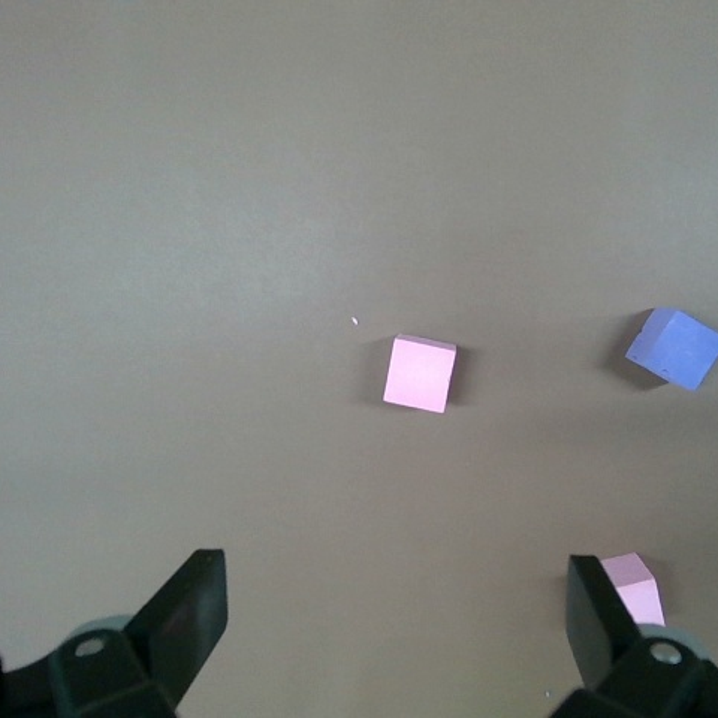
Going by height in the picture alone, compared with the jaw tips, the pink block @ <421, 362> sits higher.
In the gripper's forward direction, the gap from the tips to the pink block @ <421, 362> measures 15.7 in.
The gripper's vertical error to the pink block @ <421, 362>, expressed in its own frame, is 1.2 in up.
